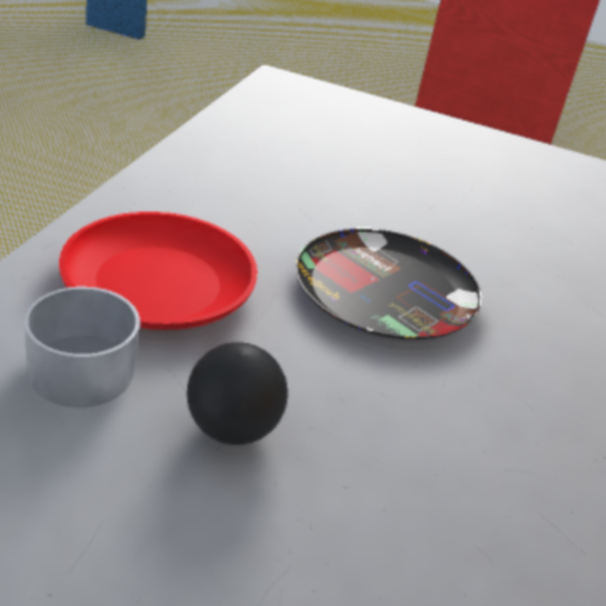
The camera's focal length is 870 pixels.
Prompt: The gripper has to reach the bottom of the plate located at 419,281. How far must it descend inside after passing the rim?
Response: 12 mm

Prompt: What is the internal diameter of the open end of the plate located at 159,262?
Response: 151 mm

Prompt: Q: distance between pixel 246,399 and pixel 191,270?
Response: 217 mm

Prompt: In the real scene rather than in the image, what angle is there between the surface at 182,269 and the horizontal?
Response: 0 deg

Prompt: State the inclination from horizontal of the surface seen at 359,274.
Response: 0 deg

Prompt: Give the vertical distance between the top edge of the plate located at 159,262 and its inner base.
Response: 19 mm

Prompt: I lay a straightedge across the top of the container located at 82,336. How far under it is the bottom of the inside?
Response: 42 mm

